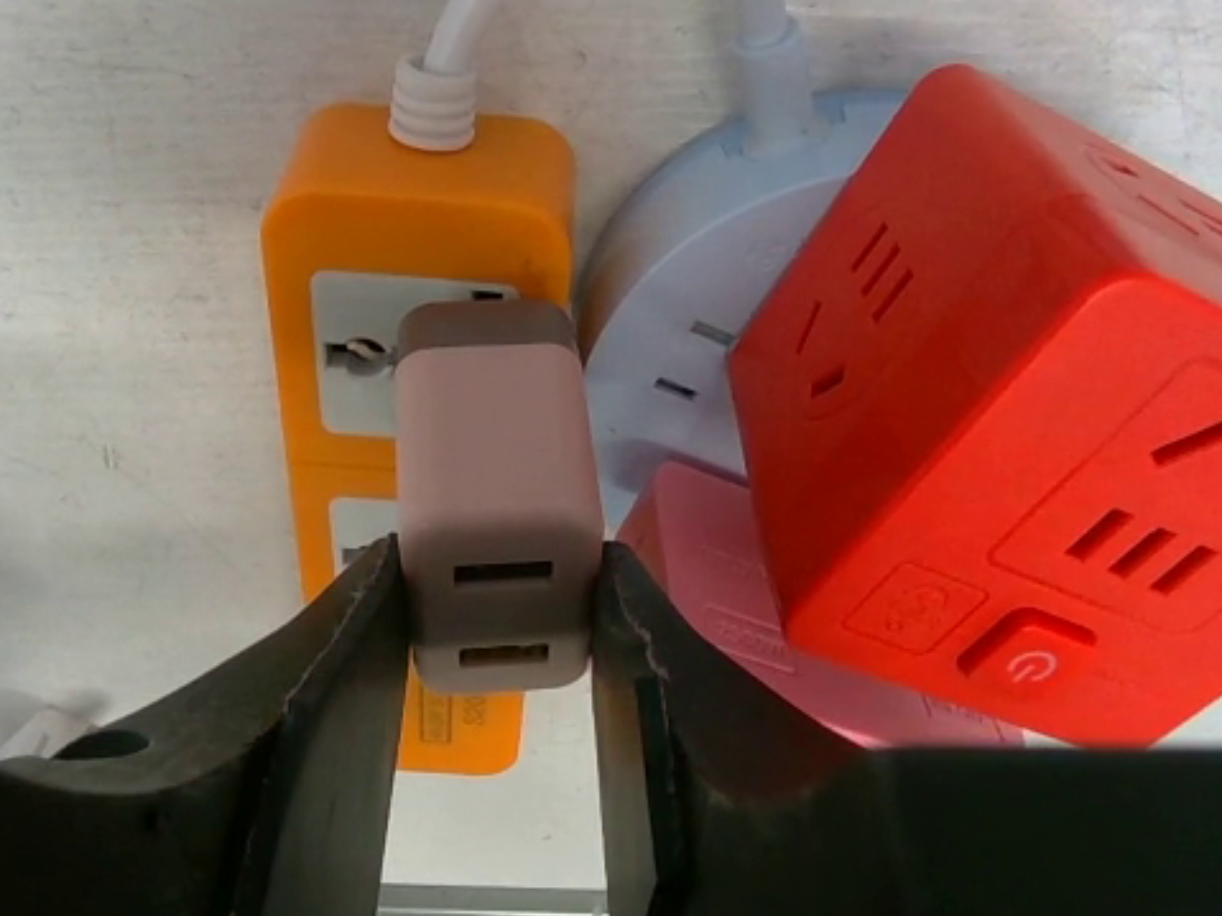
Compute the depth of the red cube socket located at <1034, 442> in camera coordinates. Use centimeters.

Maybe 10.3 centimeters.

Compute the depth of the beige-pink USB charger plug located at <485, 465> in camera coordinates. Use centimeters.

Maybe 12.7 centimeters.

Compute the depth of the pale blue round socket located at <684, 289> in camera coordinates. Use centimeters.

Maybe 16.0 centimeters.

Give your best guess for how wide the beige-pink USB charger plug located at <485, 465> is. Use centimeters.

It measures about 2.5 centimeters.

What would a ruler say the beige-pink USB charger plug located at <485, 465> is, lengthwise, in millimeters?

About 59 millimeters.

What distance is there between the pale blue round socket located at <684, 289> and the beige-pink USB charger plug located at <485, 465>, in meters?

I'd say 0.052 meters.

